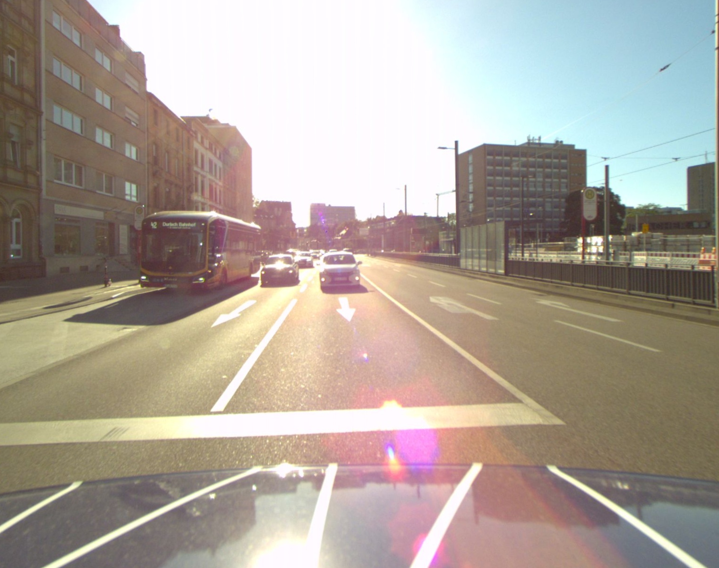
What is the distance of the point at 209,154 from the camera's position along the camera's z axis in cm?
5309

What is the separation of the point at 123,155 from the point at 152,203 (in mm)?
5839

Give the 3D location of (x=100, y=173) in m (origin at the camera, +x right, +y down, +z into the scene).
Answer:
(-18.12, -7.72, 28.04)

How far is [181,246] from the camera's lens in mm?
15435

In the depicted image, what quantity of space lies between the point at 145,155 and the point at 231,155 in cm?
3294

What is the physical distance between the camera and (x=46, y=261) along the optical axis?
22475mm

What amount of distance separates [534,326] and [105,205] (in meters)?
29.2

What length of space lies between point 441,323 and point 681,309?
20.3 ft

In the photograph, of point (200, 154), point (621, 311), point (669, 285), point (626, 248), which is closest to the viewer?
point (669, 285)

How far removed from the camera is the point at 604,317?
467 inches

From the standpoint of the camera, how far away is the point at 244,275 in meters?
22.0

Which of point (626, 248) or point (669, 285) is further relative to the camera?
point (626, 248)

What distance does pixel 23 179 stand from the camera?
20649mm

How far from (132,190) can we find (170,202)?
8.09 metres

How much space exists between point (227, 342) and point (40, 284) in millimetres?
16848

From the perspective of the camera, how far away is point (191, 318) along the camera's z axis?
11.2 m

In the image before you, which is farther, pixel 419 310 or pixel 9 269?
pixel 9 269

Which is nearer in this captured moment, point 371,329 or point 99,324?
point 371,329

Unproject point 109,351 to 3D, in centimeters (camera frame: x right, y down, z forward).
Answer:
(-451, 121, 748)

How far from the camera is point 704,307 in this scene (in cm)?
1024

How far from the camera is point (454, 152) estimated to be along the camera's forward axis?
95.6ft

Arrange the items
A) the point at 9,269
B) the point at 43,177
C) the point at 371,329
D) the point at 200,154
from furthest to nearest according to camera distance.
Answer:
the point at 200,154 → the point at 43,177 → the point at 9,269 → the point at 371,329

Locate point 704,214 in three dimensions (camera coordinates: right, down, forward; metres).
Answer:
(63.74, -13.19, 82.88)
